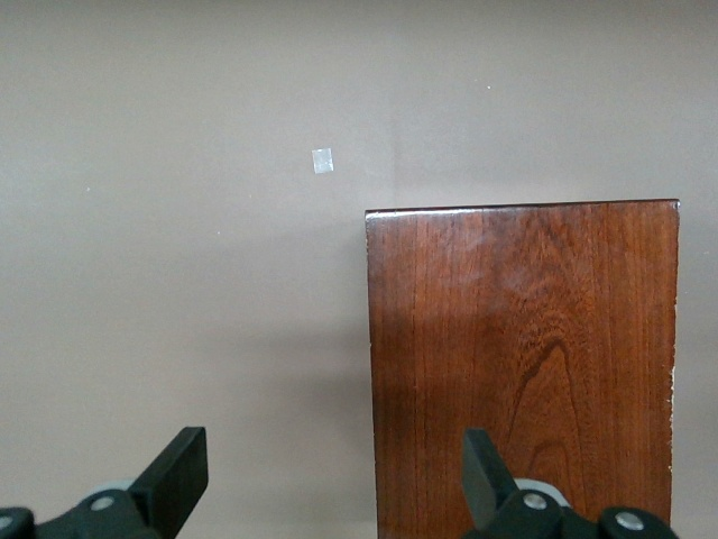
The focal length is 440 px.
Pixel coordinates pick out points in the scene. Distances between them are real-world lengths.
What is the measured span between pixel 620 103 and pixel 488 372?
1.330ft

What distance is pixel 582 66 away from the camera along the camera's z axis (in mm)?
536

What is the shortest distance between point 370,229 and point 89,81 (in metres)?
0.462

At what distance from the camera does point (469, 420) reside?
1.215 feet

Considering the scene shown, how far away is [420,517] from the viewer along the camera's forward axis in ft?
1.249

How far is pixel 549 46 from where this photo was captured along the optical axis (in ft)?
1.754

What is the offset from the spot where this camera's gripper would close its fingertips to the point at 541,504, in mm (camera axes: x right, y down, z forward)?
(52, -8, -63)

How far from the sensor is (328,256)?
22.42 inches

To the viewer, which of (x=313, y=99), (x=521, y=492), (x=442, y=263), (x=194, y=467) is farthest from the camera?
(x=313, y=99)

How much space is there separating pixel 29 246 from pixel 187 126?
272mm

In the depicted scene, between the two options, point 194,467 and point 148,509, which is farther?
point 194,467

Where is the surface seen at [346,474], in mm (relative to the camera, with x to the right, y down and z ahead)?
(-23, 276, 598)

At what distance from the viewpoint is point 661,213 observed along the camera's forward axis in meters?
0.350

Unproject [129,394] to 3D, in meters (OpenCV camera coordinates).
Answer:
(-0.322, 0.166, 0.596)

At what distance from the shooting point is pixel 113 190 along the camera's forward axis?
57.0 centimetres

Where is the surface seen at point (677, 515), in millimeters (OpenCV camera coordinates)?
(432, 331, 593)

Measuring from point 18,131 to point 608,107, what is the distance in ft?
2.492

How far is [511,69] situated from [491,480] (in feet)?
1.795

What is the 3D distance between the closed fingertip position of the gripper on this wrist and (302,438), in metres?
0.465

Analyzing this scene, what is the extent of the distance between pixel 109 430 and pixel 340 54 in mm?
595

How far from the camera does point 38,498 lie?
0.615 m

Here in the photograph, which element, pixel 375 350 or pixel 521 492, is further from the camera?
pixel 375 350

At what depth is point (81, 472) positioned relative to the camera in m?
0.610

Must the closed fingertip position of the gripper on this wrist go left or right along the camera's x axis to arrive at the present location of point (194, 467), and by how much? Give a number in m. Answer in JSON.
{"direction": "left", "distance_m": 0.045}

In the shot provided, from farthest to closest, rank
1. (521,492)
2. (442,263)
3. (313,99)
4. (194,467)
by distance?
(313,99)
(442,263)
(194,467)
(521,492)

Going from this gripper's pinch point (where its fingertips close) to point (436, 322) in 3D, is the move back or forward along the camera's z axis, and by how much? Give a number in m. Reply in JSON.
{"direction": "forward", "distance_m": 0.199}

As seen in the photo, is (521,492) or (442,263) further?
(442,263)
